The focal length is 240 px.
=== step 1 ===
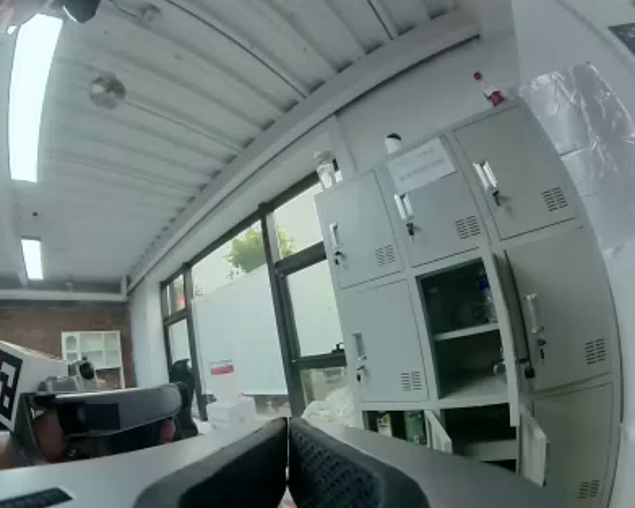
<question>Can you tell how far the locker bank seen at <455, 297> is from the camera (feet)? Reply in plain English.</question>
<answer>3.4 feet or so.</answer>
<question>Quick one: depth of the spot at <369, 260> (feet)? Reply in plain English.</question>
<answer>Looks like 3.1 feet.</answer>
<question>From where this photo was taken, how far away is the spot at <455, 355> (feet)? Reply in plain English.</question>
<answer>Approximately 3.3 feet.</answer>
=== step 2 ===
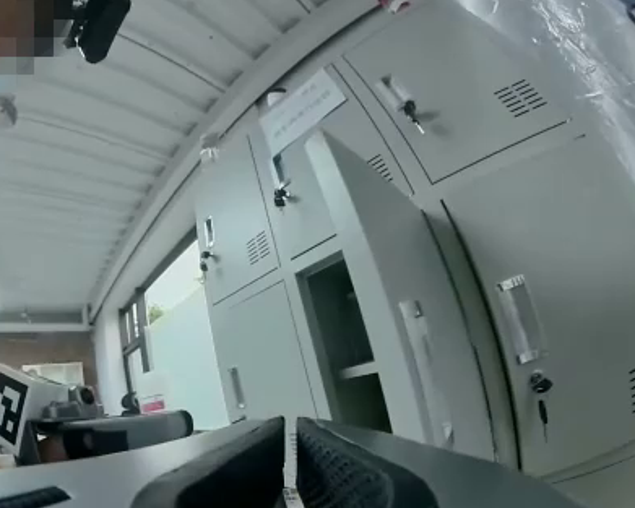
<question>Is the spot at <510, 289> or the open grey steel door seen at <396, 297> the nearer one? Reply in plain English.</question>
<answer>The open grey steel door seen at <396, 297> is nearer.</answer>
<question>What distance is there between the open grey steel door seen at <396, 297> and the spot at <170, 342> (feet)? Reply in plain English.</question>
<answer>Around 9.3 feet, point to point.</answer>
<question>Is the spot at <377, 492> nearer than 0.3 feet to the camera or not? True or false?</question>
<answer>True.</answer>
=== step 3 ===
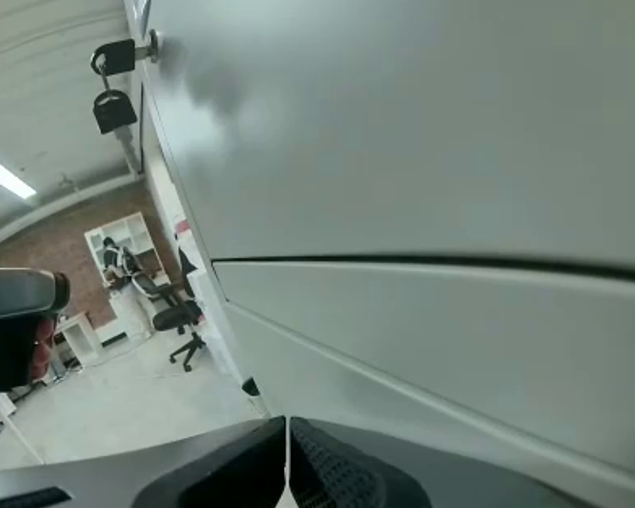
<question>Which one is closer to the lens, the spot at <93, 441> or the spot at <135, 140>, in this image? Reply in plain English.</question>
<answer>The spot at <93, 441>.</answer>
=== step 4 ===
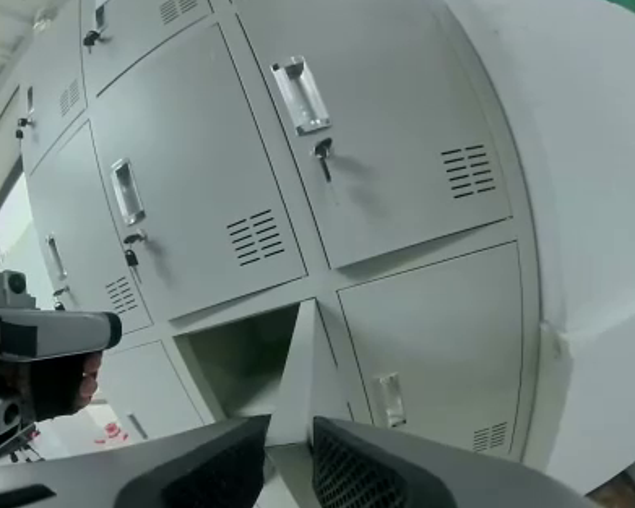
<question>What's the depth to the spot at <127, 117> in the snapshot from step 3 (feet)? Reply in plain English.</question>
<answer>It's 0.4 feet away.</answer>
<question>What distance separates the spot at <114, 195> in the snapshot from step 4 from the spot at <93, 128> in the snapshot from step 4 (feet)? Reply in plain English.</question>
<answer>Around 0.5 feet, point to point.</answer>
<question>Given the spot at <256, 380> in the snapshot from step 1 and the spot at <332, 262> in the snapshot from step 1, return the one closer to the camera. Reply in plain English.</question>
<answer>The spot at <332, 262> in the snapshot from step 1, it seems.</answer>
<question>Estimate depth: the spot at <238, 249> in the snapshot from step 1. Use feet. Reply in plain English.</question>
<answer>Its depth is about 9.2 feet.</answer>
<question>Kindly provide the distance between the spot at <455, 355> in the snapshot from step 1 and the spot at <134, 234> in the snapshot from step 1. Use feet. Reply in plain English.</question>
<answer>About 12.1 feet, straight-line.</answer>
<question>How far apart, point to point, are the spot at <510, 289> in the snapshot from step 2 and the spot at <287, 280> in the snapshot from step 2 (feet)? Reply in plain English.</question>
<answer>Just about 1.3 feet.</answer>
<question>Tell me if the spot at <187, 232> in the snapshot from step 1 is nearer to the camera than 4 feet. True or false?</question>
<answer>False.</answer>
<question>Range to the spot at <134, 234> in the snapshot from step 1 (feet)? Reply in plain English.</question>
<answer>Looks like 9.3 feet.</answer>
